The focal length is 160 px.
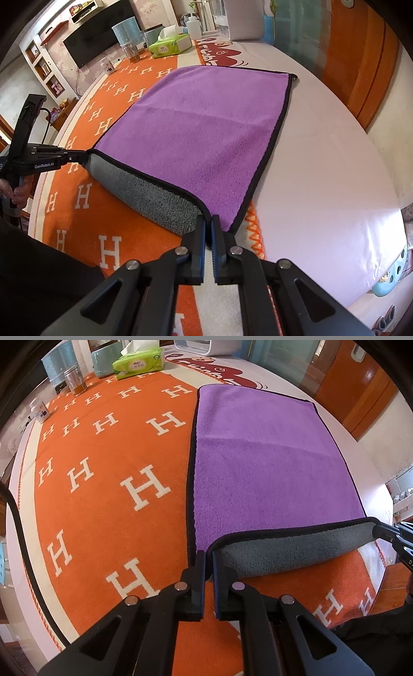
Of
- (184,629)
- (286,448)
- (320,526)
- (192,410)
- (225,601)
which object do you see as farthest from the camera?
(192,410)

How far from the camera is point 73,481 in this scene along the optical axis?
0.165 m

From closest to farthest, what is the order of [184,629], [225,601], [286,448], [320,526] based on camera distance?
[225,601]
[184,629]
[320,526]
[286,448]

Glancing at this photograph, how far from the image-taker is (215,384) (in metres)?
0.235

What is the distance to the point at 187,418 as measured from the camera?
206 mm

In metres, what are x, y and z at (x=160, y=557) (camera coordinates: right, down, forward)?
(-0.043, 0.040, 0.145)

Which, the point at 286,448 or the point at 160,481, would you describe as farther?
the point at 286,448

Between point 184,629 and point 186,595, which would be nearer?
point 186,595

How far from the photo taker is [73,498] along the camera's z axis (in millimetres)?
158

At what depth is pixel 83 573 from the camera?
5.16 inches

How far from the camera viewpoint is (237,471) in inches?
6.79

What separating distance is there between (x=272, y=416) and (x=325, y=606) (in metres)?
0.297

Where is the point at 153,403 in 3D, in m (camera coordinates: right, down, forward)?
(-0.091, -0.197, 0.219)

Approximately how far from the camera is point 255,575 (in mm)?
133

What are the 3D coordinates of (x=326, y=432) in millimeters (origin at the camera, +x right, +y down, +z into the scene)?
(255, -176, 227)

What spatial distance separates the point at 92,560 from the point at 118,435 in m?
0.178

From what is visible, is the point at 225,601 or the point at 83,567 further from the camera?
the point at 83,567

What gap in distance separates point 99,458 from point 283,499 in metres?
0.248

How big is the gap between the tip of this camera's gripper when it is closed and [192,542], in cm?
2.1

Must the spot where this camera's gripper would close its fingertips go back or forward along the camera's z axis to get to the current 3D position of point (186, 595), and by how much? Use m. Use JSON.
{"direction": "back", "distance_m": 0.055}

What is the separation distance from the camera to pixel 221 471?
17.1cm

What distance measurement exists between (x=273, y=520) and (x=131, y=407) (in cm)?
29.3

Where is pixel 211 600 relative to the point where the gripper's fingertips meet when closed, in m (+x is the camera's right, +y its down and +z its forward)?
(0.006, 0.044, 0.003)

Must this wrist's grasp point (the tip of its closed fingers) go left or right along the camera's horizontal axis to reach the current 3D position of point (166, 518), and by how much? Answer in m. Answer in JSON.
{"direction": "left", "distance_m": 0.039}

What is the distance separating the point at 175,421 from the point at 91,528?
0.184m

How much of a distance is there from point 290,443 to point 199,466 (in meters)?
0.149

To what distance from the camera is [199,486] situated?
0.164m
